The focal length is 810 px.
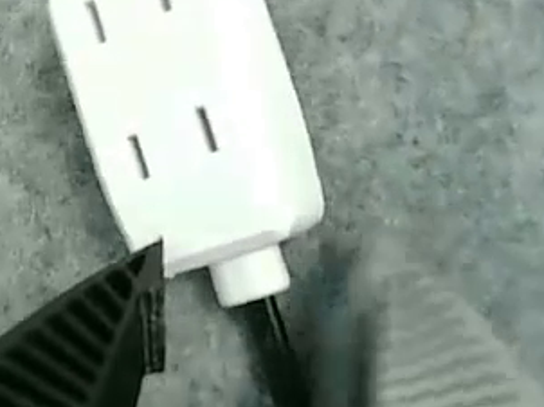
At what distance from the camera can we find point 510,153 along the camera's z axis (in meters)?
0.122

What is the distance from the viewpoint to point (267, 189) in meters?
0.119

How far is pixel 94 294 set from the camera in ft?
0.378

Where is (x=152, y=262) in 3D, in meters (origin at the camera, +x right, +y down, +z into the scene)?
(-0.018, 0.009, 0.122)

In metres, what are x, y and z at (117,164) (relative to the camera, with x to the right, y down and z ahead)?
(-0.024, -0.006, 0.126)

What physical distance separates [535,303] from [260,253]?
0.040 m

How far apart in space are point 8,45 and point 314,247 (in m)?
0.067

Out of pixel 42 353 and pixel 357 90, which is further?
pixel 357 90

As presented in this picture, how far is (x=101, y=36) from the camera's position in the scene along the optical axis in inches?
4.99

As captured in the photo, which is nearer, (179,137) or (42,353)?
(42,353)

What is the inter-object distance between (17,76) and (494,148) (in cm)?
8.3

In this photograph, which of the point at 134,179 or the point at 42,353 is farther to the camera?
the point at 134,179

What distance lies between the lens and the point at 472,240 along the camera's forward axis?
0.404ft

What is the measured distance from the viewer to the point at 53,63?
0.467 ft

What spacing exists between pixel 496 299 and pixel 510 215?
0.041ft

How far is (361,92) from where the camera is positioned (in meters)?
0.128

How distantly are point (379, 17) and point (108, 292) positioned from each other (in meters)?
0.059

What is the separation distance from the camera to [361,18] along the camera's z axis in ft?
0.420

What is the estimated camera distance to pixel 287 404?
0.130 metres

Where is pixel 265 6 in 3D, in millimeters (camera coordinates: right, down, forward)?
(-1, -31, 128)
